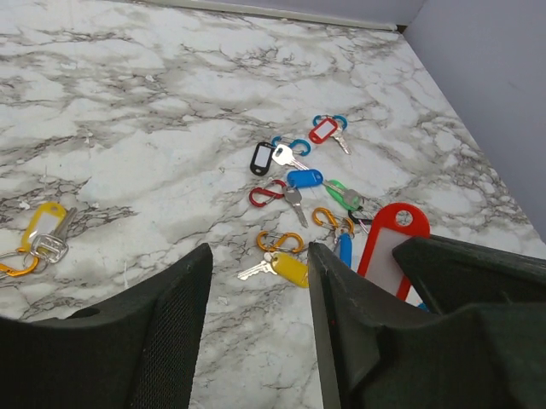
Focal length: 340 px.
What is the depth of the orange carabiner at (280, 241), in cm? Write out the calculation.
Actual size ~ 5.0 cm
Endpoints: (256, 240), (302, 243)
Size in the image = sqrt((302 - 256)**2 + (243 - 240)**2) = 46 px
Depth = focal length * actual size / size in the image = 340 * 5.0 / 46 = 37.0 cm
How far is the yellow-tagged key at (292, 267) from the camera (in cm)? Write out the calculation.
Actual size ~ 2.3 cm
Endpoints: (286, 279), (297, 259)
Size in the image = sqrt((297 - 286)**2 + (279 - 259)**2) = 23 px
Depth = focal length * actual size / size in the image = 340 * 2.3 / 23 = 34.0 cm
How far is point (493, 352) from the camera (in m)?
0.031
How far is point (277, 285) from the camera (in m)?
0.329
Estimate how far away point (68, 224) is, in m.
0.290
